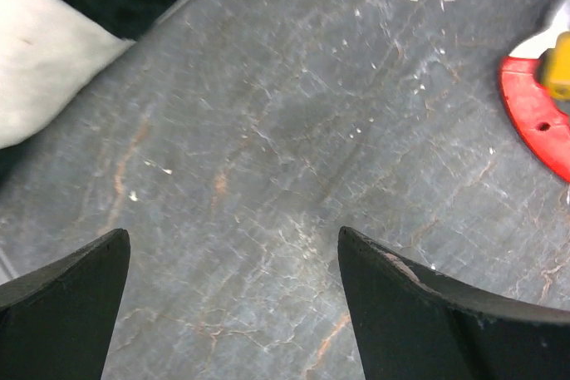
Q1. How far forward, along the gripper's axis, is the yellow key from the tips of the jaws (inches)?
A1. 5.7 inches.

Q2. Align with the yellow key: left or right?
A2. Right.

